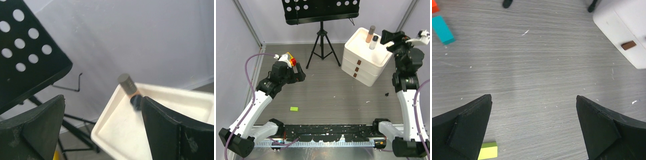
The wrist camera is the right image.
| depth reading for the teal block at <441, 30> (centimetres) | 28 |
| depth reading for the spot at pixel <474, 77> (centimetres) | 32 |
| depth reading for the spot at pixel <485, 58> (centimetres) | 33 |
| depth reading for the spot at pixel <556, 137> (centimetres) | 40 |
